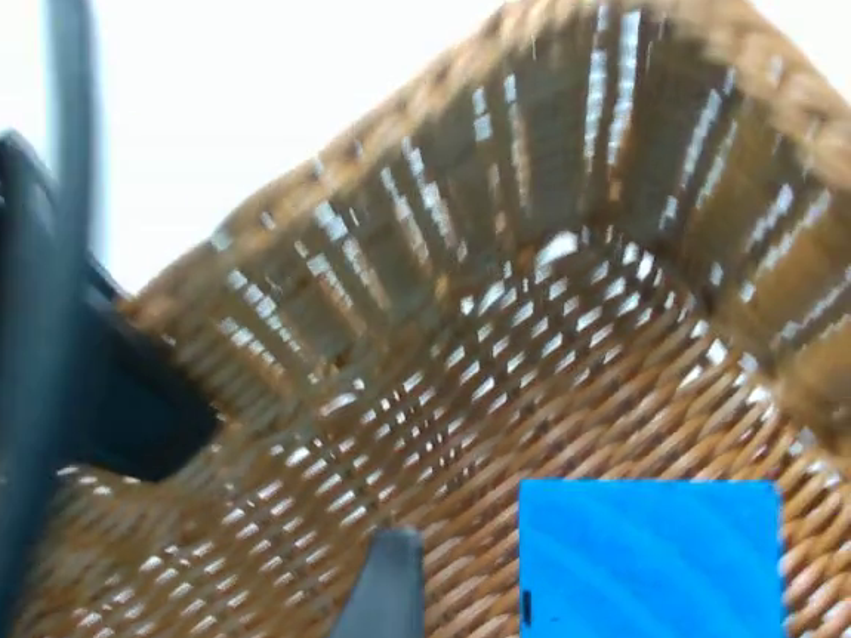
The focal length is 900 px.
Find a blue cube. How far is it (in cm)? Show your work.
Location: (653, 583)
Edges: (520, 581), (783, 581)
Size in the image = 783 - 520 = 263 px
Actual size ≈ 4.1 cm
Depth = focal length * actual size / size in the image = 900 * 4.1 / 263 = 14.0 cm
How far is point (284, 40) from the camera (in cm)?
38.9
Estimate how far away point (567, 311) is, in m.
0.273
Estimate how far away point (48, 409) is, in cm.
17.3
